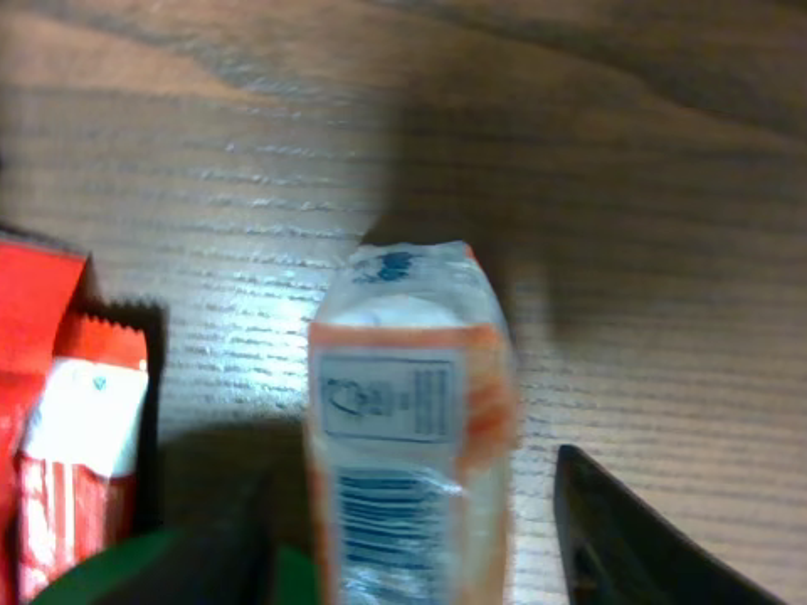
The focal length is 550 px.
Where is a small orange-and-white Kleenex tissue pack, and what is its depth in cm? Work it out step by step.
Location: (414, 417)
Edges: (308, 423), (516, 423)
Apparent size = 516 - 308 = 208 px
Physical size ~ 2.6 cm
Depth = focal length * physical size / apparent size = 550 * 2.6 / 208 = 6.9 cm
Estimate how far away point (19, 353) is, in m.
0.112
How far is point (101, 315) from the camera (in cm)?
12.3
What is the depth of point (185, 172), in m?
0.114
